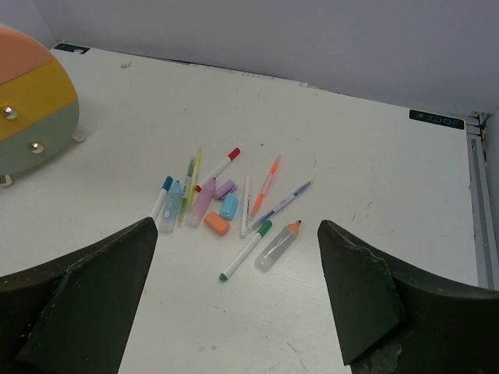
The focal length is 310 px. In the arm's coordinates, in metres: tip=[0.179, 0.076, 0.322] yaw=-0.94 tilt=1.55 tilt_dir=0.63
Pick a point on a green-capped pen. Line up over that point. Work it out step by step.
Green-capped pen: at (245, 251)
Where the gripper would land: (254, 351)
Error right in the image ≈ -0.012 m
Error up in the image ≈ 0.140 m
Image right, in the arm's axes = (cos(yaw), sin(yaw)) = (cos(-0.94), sin(-0.94)) = (0.590, -0.808)
Image up, in the arm's axes = (-sin(yaw), cos(yaw)) = (0.808, 0.590)
Move = error right × image right + error up × image up = -0.012 × (0.590, -0.808) + 0.140 × (0.808, 0.590) = (0.106, 0.092) m
Target = tip + move = (0.179, 0.076) + (0.106, 0.092) = (0.285, 0.168) m
Distance to move = √(0.106² + 0.092²) = 0.140 m
Lined up to begin with (within 0.02 m)? 0.140 ≥ 0.02, so no
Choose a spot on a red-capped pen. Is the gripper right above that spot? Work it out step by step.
Red-capped pen: at (222, 165)
Where the gripper would land: (254, 351)
Error right in the image ≈ -0.058 m
Error up in the image ≈ 0.316 m
Image right, in the arm's axes = (cos(yaw), sin(yaw)) = (cos(-0.94), sin(-0.94)) = (0.590, -0.808)
Image up, in the arm's axes = (-sin(yaw), cos(yaw)) = (0.808, 0.590)
Move = error right × image right + error up × image up = -0.058 × (0.590, -0.808) + 0.316 × (0.808, 0.590) = (0.221, 0.233) m
Target = tip + move = (0.179, 0.076) + (0.221, 0.233) = (0.400, 0.309) m
Distance to move = √(0.221² + 0.233²) = 0.321 m
Lined up (within 0.02 m)? 0.321 ≥ 0.02, so no
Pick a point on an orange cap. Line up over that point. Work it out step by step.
Orange cap: at (280, 244)
Where the gripper would land: (254, 351)
Error right in the image ≈ 0.041 m
Error up in the image ≈ 0.149 m
Image right, in the arm's axes = (cos(yaw), sin(yaw)) = (cos(-0.94), sin(-0.94)) = (0.590, -0.808)
Image up, in the arm's axes = (-sin(yaw), cos(yaw)) = (0.808, 0.590)
Move = error right × image right + error up × image up = 0.041 × (0.590, -0.808) + 0.149 × (0.808, 0.590) = (0.145, 0.055) m
Target = tip + move = (0.179, 0.076) + (0.145, 0.055) = (0.324, 0.131) m
Distance to move = √(0.145² + 0.055²) = 0.155 m
Lined up to begin with (within 0.02 m)? 0.155 ≥ 0.02, so no
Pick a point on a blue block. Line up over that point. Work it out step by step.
Blue block: at (228, 206)
Where the gripper would land: (254, 351)
Error right in the image ≈ -0.042 m
Error up in the image ≈ 0.217 m
Image right, in the arm's axes = (cos(yaw), sin(yaw)) = (cos(-0.94), sin(-0.94)) = (0.590, -0.808)
Image up, in the arm's axes = (-sin(yaw), cos(yaw)) = (0.808, 0.590)
Move = error right × image right + error up × image up = -0.042 × (0.590, -0.808) + 0.217 × (0.808, 0.590) = (0.151, 0.162) m
Target = tip + move = (0.179, 0.076) + (0.151, 0.162) = (0.330, 0.238) m
Distance to move = √(0.151² + 0.162²) = 0.221 m
Lined up to begin with (within 0.02 m)? 0.221 ≥ 0.02, so no
